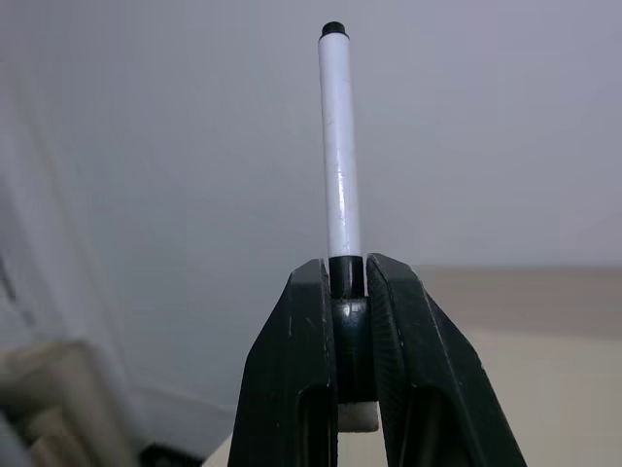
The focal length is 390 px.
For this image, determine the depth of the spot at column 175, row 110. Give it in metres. Depth: 0.812 metres.
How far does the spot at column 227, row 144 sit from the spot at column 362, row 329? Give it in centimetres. It's about 74.5 centimetres.
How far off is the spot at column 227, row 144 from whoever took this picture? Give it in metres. That's 0.777 metres.
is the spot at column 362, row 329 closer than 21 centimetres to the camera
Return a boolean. true
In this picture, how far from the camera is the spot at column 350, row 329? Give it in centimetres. Roughly 8.4 centimetres from the viewpoint.
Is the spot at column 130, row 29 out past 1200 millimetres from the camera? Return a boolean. false
